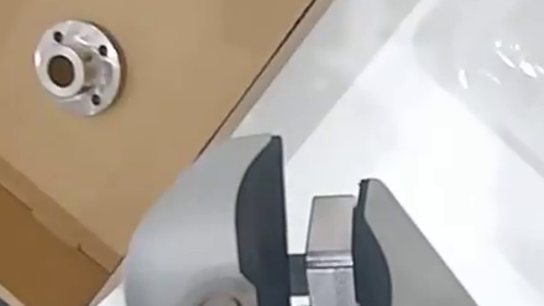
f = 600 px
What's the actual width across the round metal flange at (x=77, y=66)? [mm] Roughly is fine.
59
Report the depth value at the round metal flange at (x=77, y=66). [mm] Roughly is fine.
349
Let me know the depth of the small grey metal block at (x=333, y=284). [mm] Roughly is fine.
119
